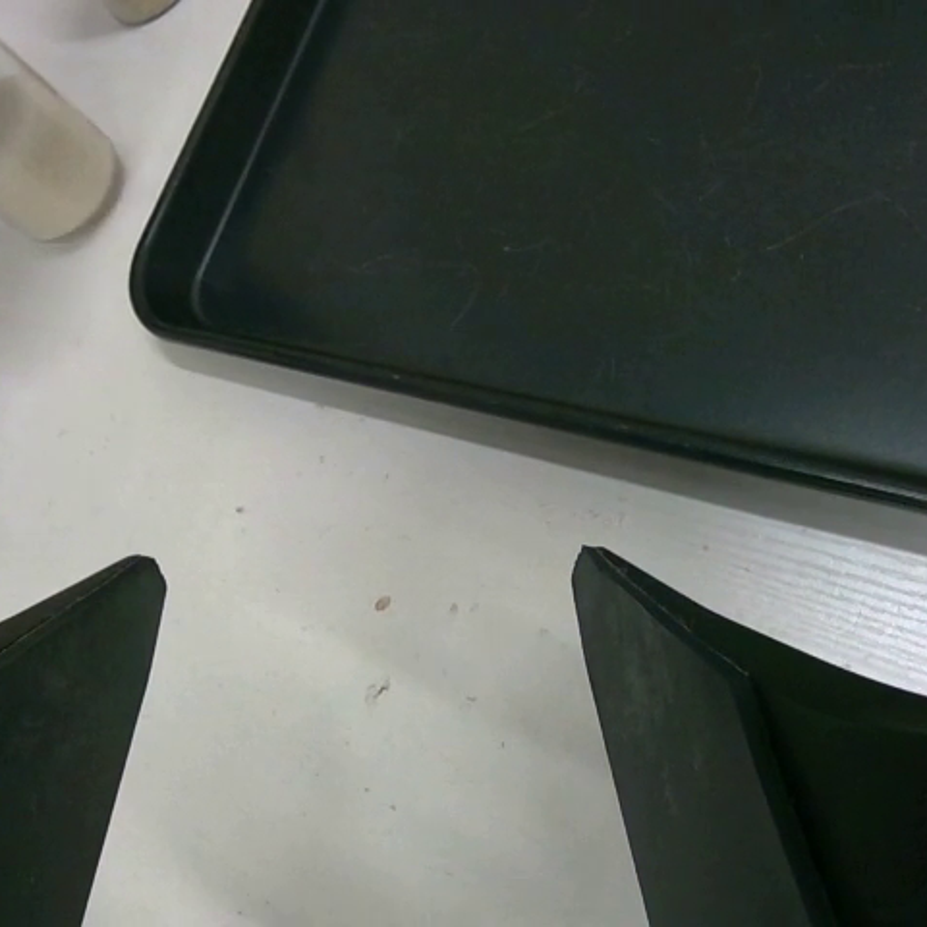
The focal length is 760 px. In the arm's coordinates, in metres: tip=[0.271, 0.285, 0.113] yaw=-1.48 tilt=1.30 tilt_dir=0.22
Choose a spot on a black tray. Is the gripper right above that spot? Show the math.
Black tray: at (700, 230)
Spot straight below the gripper: (509, 641)
Gap right in the picture ≈ 0.074 m
Gap up in the picture ≈ 0.121 m
Picture right, in the arm's axes = (cos(yaw), sin(yaw)) = (cos(-1.48), sin(-1.48)) = (0.091, -0.996)
Picture up, in the arm's axes = (-sin(yaw), cos(yaw)) = (0.996, 0.091)
Move = gap right × picture right + gap up × picture up = 0.074 × (0.091, -0.996) + 0.121 × (0.996, 0.091) = (0.127, -0.063) m
Target = tip + move = (0.271, 0.285) + (0.127, -0.063) = (0.398, 0.222) m
Distance to move = √(0.127² + (-0.063)²) = 0.142 m
Lined up (within 0.02 m)? 0.142 ≥ 0.02, so no
